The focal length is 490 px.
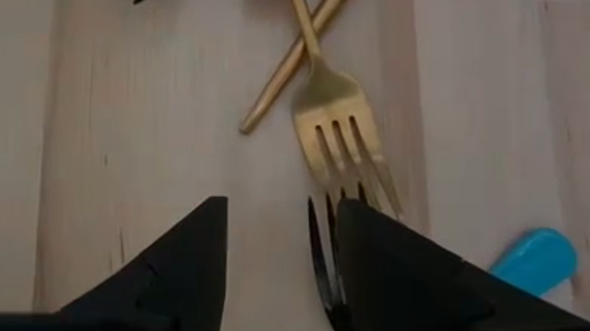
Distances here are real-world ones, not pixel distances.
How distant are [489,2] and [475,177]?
0.220 feet

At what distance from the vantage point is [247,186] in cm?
17.4

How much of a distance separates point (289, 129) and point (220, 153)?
0.087 ft

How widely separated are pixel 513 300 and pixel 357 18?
0.139 meters

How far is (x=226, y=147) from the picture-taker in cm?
17.6

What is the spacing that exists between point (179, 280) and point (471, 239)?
0.134m

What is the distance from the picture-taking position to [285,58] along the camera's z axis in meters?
0.180

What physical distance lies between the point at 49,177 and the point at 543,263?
0.175m

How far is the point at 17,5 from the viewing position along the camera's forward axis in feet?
0.585

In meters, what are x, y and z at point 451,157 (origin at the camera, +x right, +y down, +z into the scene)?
(0.055, -0.003, 0.180)

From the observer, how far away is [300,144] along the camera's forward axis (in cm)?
17.6

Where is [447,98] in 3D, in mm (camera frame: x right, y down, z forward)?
(54, -24, 183)

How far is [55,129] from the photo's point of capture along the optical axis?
0.173m

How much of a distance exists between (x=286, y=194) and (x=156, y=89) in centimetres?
6.2

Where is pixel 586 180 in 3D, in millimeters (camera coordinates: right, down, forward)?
(101, 5, 182)

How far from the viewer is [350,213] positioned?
0.100 meters

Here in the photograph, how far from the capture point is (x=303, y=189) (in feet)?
0.576

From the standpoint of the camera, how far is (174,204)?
0.564ft
